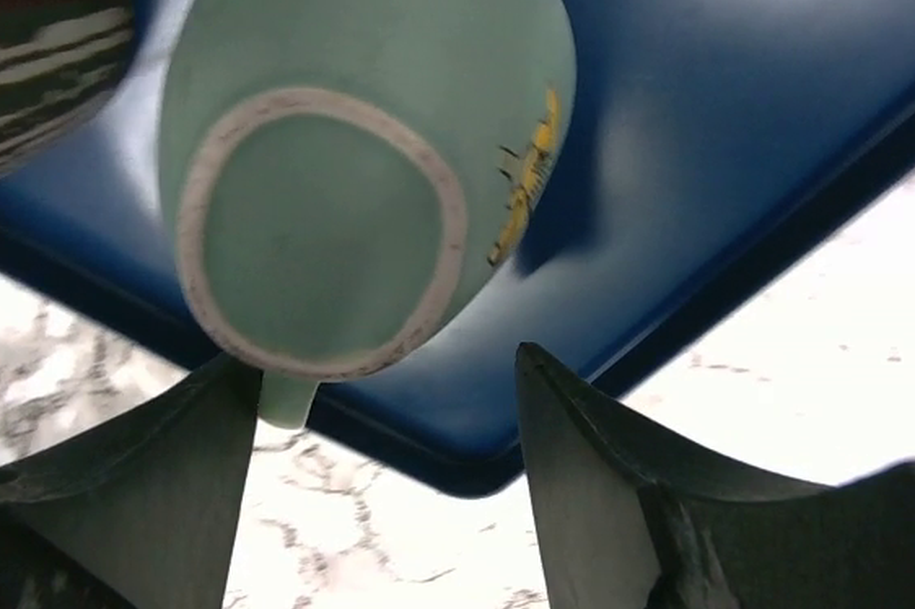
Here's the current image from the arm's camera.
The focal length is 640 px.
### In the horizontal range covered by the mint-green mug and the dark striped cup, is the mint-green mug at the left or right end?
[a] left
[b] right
b

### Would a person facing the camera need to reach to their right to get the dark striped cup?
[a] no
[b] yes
b

